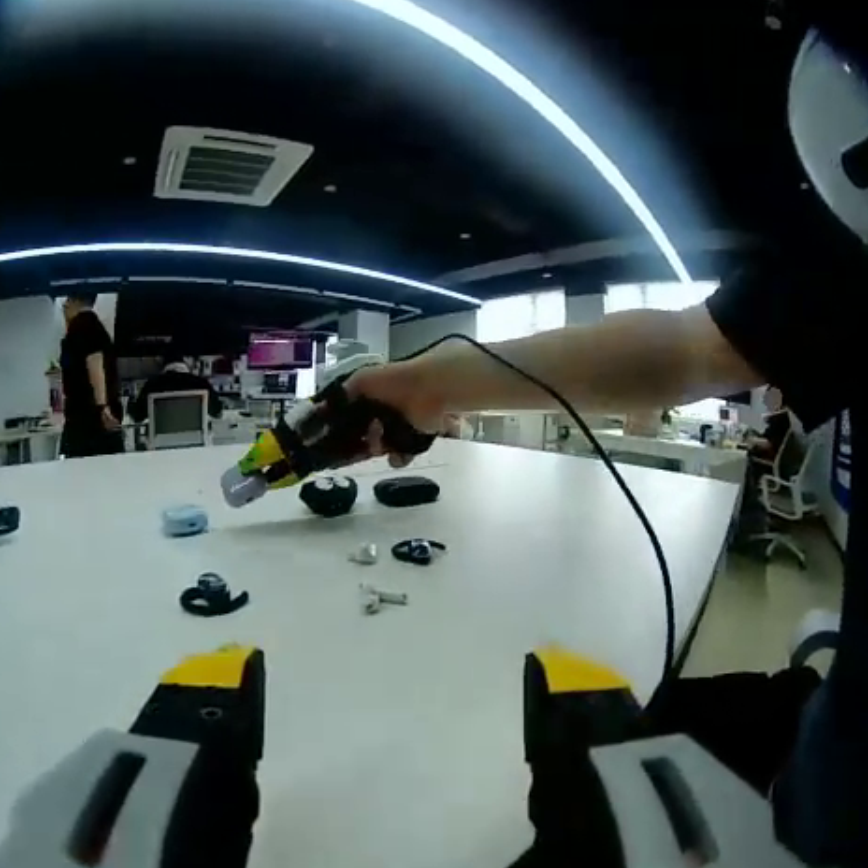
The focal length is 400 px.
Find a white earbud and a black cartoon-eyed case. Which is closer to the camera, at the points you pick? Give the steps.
White earbud: at (384, 599), depth ~ 25.7 cm
Black cartoon-eyed case: at (328, 494), depth ~ 45.3 cm
Depths: 25.7 < 45.3
Answer: white earbud
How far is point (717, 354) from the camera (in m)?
0.248
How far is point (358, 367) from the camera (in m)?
0.398
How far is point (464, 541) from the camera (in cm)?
37.7
